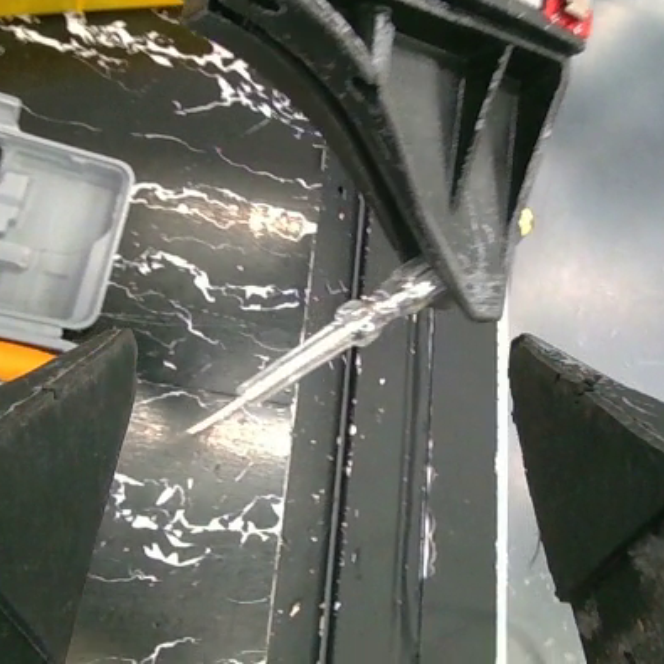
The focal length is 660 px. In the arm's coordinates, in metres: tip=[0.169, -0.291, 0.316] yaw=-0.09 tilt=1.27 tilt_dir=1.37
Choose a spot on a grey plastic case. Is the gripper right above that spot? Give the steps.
Grey plastic case: at (5, 259)
Where the gripper would land: (162, 467)
Gap right in the picture ≈ -0.111 m
Gap up in the picture ≈ 0.118 m
Picture right, in the arm's axes = (cos(yaw), sin(yaw)) = (cos(-0.09), sin(-0.09)) = (0.996, -0.090)
Picture up, in the arm's axes = (-sin(yaw), cos(yaw)) = (0.090, 0.996)
Move = gap right · picture right + gap up · picture up = -0.111 · (0.996, -0.090) + 0.118 · (0.090, 0.996) = (-0.100, 0.128) m
Target = tip + move = (0.169, -0.291) + (-0.100, 0.128) = (0.069, -0.163) m
Distance to move = √((-0.100)² + 0.128²) = 0.162 m
Lined up (within 0.02 m)? 0.162 ≥ 0.02, so no
